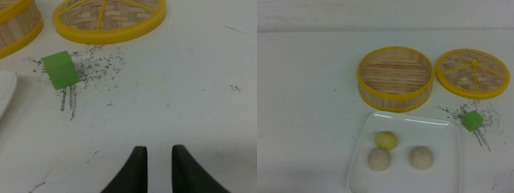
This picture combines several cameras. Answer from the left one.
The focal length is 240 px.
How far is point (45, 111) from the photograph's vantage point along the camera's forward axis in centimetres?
31.3

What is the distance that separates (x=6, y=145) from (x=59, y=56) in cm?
13.1

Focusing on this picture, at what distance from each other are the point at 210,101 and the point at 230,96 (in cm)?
2.7

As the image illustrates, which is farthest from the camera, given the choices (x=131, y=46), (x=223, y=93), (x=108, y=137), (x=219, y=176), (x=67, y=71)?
(x=131, y=46)

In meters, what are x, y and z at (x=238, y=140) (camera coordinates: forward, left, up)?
(0.243, -0.114, -0.045)

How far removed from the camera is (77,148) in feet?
0.86

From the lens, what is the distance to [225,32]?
0.40m

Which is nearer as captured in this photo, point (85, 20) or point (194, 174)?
point (194, 174)

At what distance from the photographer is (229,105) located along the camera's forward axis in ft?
0.92

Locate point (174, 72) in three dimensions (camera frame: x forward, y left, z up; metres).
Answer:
(0.340, -0.064, 0.034)

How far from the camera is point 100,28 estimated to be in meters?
0.42

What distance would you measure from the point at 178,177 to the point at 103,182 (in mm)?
151

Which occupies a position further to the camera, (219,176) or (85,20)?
(85,20)

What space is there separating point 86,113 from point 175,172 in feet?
0.70

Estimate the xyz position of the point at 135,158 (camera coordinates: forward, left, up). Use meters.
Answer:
(0.100, -0.003, -0.026)

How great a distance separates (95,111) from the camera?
11.82 inches

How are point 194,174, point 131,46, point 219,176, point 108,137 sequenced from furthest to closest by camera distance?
point 131,46 > point 108,137 > point 219,176 > point 194,174

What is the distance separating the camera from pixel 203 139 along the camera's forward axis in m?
0.25

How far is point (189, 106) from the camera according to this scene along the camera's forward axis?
287 mm

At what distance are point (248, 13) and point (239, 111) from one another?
0.26 m

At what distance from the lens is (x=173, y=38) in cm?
40.8

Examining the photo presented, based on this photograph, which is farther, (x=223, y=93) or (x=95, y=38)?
(x=95, y=38)

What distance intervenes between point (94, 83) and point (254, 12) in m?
0.33
